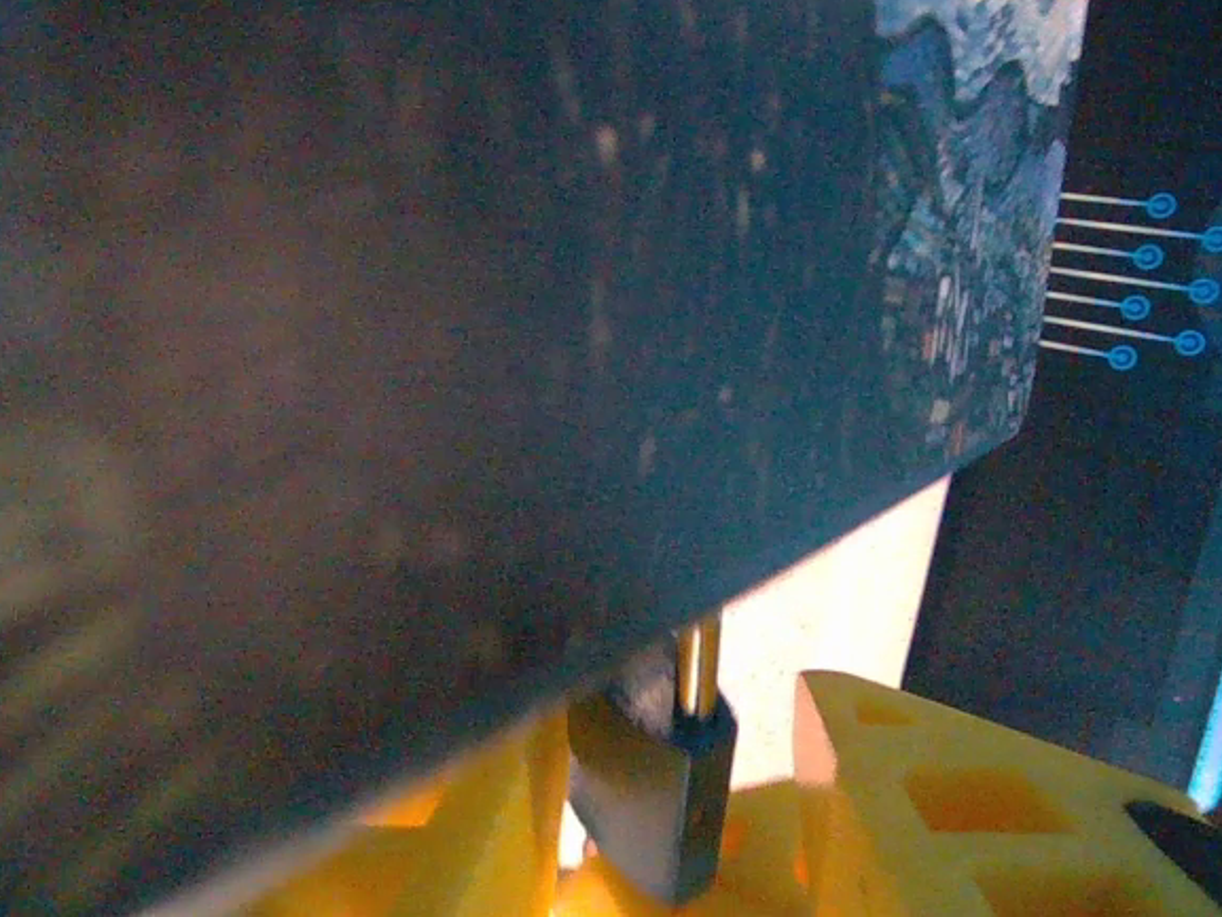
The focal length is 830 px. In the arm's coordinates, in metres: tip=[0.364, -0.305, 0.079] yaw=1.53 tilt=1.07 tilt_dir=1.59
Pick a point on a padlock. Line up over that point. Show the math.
Padlock: at (655, 801)
Where the gripper would land: (682, 710)
Gap right in the picture ~ -0.010 m
Gap up in the picture ~ -0.002 m
Picture right, in the arm's axes = (cos(yaw), sin(yaw)) = (cos(1.53), sin(1.53)) = (0.041, 0.999)
Picture up, in the arm's axes = (-sin(yaw), cos(yaw)) = (-0.999, 0.041)
Move = gap right * picture right + gap up * picture up = -0.010 * (0.041, 0.999) + (-0.002) * (-0.999, 0.041) = (0.002, -0.010) m
New position = tip + move = (0.364, -0.305) + (0.002, -0.010) = (0.366, -0.315) m
Length of the move = sqrt(0.002**2 + (-0.010)**2) = 0.010 m
Lined up already (within 0.02 m)? 0.010 < 0.02, so yes
